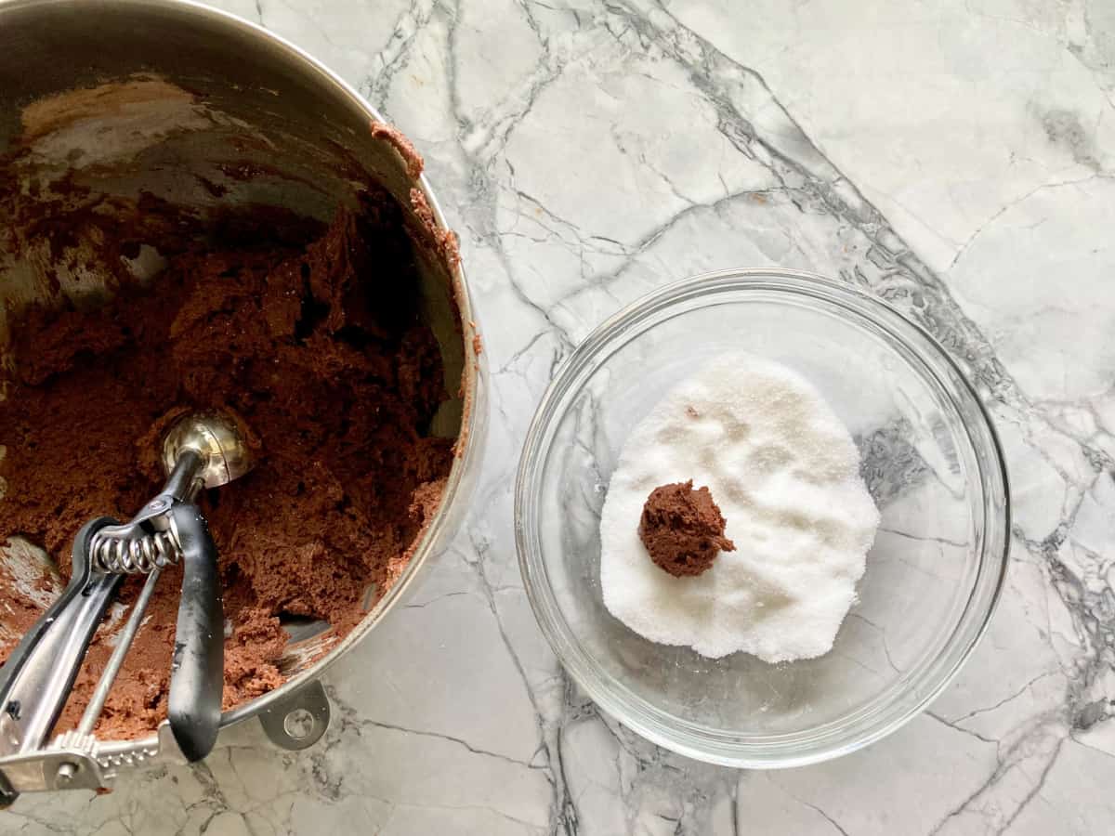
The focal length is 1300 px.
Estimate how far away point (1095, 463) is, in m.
0.511
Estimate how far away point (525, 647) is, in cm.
50.1
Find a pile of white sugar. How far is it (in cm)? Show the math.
Location: (760, 511)
Edges: (734, 651), (754, 357)
Apparent span = sqrt((754 - 734)^2 + (651 - 357)^2) = 295 px
True span ≈ 11.1 cm
Depth = focal length * true span / apparent span = 1300 * 11.1 / 295 = 48.9 cm
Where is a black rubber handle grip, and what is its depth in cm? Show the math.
Location: (196, 639)
Edges: (194, 505), (196, 759)
Apparent span = sqrt((196 - 194)^2 + (759 - 505)^2) = 254 px
True span ≈ 7.9 cm
Depth = focal length * true span / apparent span = 1300 * 7.9 / 254 = 40.4 cm
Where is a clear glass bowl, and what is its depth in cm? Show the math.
Location: (899, 474)
Edges: (612, 317), (924, 704)
Apparent span = sqrt((924 - 612)^2 + (704 - 317)^2) = 497 px
True span ≈ 19.2 cm
Depth = focal length * true span / apparent span = 1300 * 19.2 / 497 = 50.2 cm
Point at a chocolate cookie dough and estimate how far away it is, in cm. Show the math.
Location: (682, 529)
Edges: (662, 485), (703, 569)
Apparent span = sqrt((703 - 662)^2 + (569 - 485)^2) = 93 px
True span ≈ 3.4 cm
Depth = focal length * true span / apparent span = 1300 * 3.4 / 93 = 47.5 cm
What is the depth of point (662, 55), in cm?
50.9
